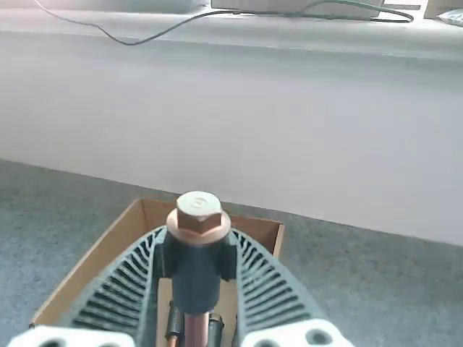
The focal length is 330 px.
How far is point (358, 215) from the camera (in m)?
0.441
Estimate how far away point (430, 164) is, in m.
0.369
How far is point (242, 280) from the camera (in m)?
0.096
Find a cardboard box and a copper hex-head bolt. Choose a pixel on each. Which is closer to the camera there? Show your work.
Cardboard box: at (145, 215), depth: about 42.9 cm
Copper hex-head bolt: at (198, 207), depth: about 10.9 cm
Depths: 10.9 < 42.9
Closer: copper hex-head bolt
